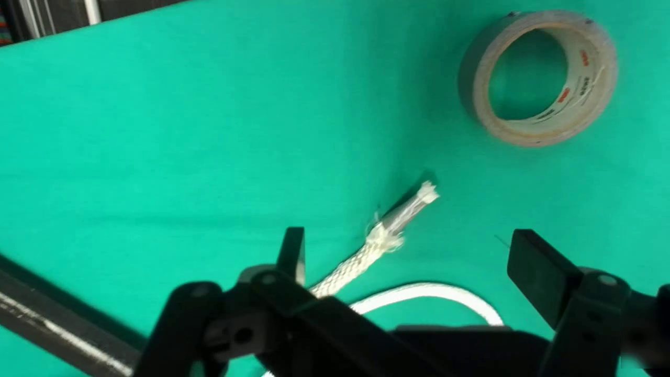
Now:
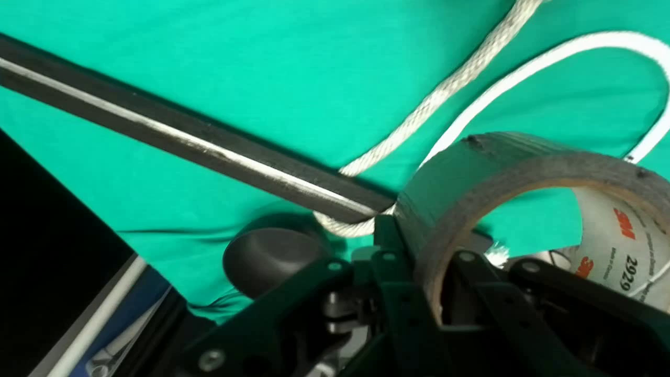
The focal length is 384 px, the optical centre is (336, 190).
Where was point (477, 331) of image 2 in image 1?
on the gripper
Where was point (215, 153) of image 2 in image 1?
[33, 320]
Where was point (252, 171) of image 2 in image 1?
[72, 347]
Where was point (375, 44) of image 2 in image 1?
[232, 249]
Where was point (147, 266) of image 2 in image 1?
out of view
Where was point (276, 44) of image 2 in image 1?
[129, 226]
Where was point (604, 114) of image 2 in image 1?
hidden
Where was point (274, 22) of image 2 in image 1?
[131, 207]
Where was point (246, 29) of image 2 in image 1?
[100, 207]
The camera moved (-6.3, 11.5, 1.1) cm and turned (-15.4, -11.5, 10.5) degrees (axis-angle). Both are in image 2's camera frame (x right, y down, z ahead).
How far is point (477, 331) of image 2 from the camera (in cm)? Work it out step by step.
Same point in image 1: it moves with the camera, so can't triangulate
Depth: about 9.5 cm
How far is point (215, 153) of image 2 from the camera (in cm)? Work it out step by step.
Same point in image 1: (33, 320)
Lens distortion: small
Corrected for the turn = (33, 320) rotated by (15.4, 11.5, -10.5) degrees = (170, 241)
Shift in y = 241 - 153 = 88 px
Pixels from centre = 241 - 190 = 51 px
Depth = (focal length * move down - pixels from centre * move ahead) / shift = (384 * 11.5 - 51 * 1.1) / 88 = (4416 - 56.1) / 88 = 4359.9 / 88 = 49.5 cm
